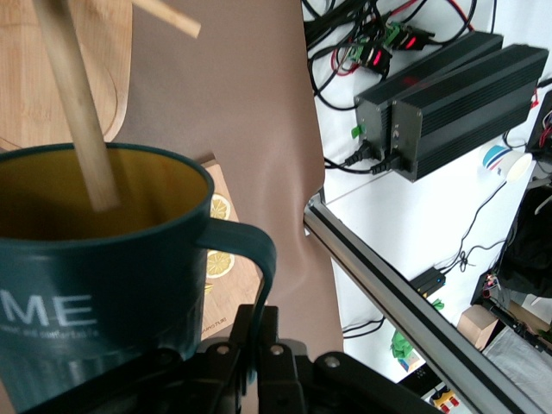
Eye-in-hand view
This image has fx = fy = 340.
**Question:** Work out how much farther the spot at pixel 399,354 lies from the camera than the spot at pixel 104,361 does. (Unit: cm) Tell me briefly.
**Answer:** Estimated 105.2 cm.

**Question:** Work out how much farther the spot at pixel 282,308 lies from the camera than the spot at pixel 132,14 does. (Unit: cm) Tell me briefly.
**Answer:** The spot at pixel 282,308 is 39.2 cm farther back.

**Question:** Depth estimate for the spot at pixel 398,247, please. (Unit: cm) Tell me briefly.
**Answer:** Around 82.2 cm.

**Question:** Compute the depth of the spot at pixel 521,60 in camera coordinates. (Unit: cm) Tell me briefly.
**Answer:** I'd estimate 46.7 cm.

**Question:** From the camera, how far is the spot at pixel 468,323 (cm)? Tell me briefly.
**Answer:** 131.2 cm.

